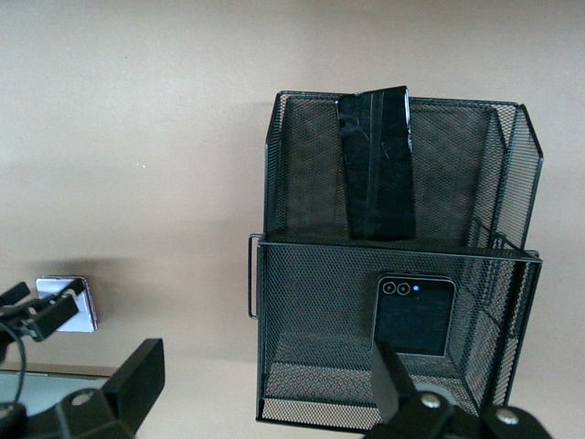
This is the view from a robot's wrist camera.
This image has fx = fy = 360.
Q: How far left/right must the TCP travel to sit in line with the long slim black phone @ (377, 165) in centimeters? Leave out the unit. Count right as positive.
A: +9.6
Q: What distance along the pointing axis separates the jaws from the long slim black phone @ (377, 165) in centimeters? Leave out the unit.
A: 20.5
Q: In the gripper's frame of reference, is the long slim black phone @ (377, 165) up or down from the jaws' axis, and how much in centimeters? Leave out the unit. Positive means up.
A: +9.3
Q: How far must I push the gripper forward so the fingertips line up with the small squarish black phone @ (413, 315) in centimeters? Leave out the unit.
A: 16.5
